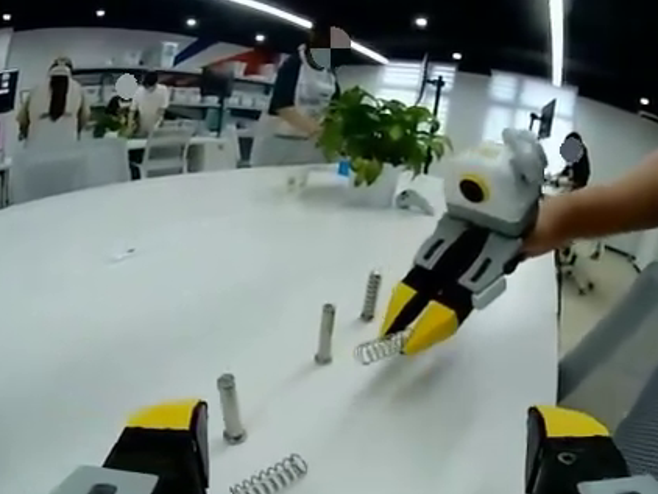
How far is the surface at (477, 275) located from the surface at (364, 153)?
~0.67 meters.
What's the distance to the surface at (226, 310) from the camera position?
~0.35 meters.
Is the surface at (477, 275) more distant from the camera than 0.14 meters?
Yes.
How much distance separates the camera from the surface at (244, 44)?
~4.58 meters.
